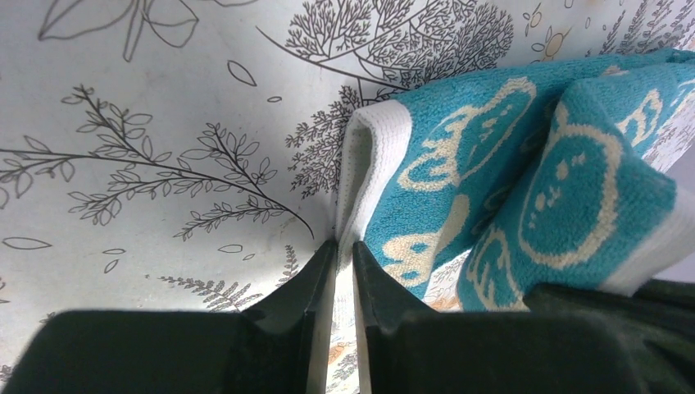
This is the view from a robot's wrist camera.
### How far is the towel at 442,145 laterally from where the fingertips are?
3.7 centimetres right

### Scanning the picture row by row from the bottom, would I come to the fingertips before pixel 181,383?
no

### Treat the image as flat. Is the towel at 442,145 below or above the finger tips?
above

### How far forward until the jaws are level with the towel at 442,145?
1.7 centimetres

